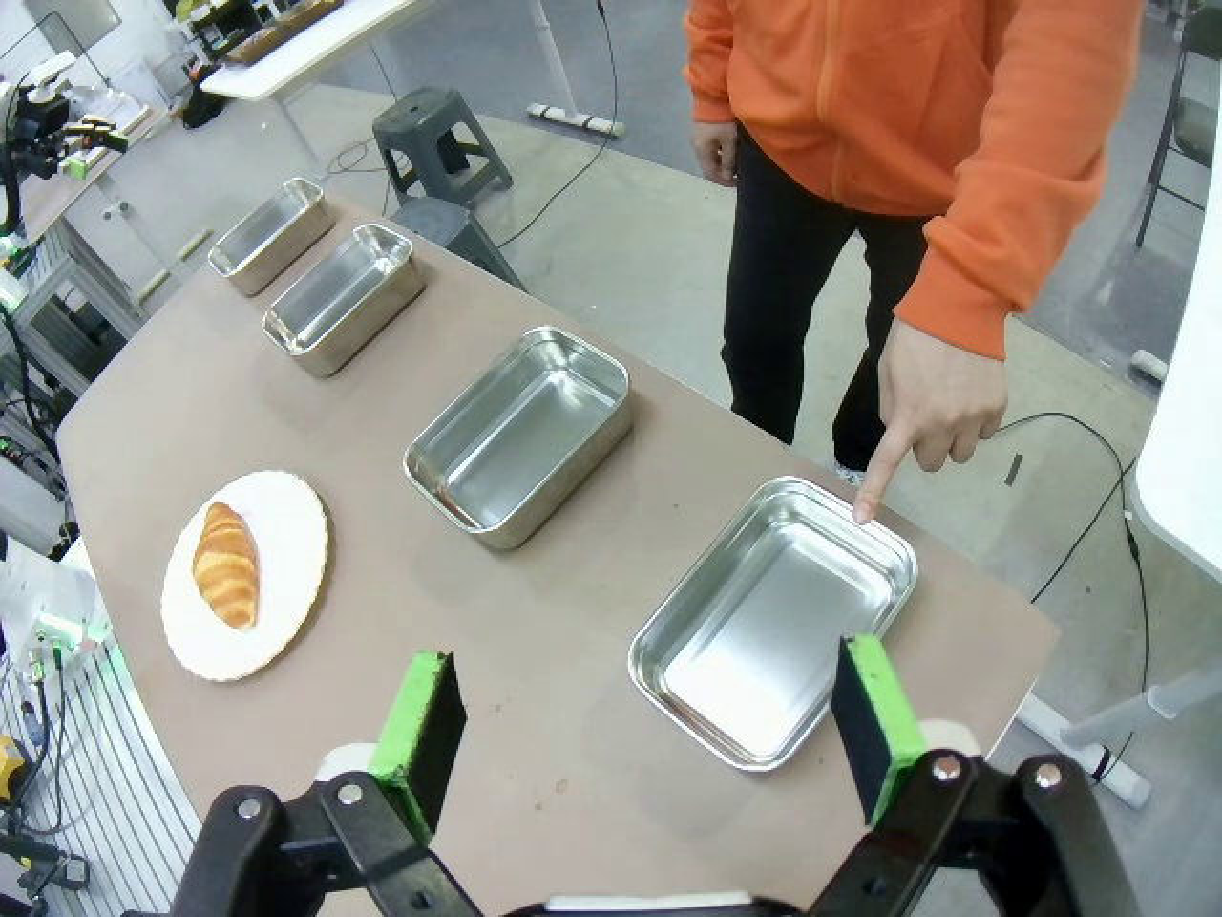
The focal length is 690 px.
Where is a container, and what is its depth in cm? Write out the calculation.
Position in the image: (503, 457)
Opposite edges: (446, 514), (604, 356)
Apparent span = sqrt((604 - 446)**2 + (514 - 356)**2) = 223 px
Physical span ~ 19.3 cm
Distance = focal length * physical span / apparent span = 690 * 19.3 / 223 = 59.7 cm
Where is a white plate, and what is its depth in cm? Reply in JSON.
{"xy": [277, 505], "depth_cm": 64.2}
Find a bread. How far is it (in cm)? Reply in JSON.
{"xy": [226, 562], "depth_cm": 58.1}
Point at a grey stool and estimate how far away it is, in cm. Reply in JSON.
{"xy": [417, 125], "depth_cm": 190.5}
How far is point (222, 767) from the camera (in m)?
0.521
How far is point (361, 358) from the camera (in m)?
0.729
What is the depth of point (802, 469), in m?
0.537
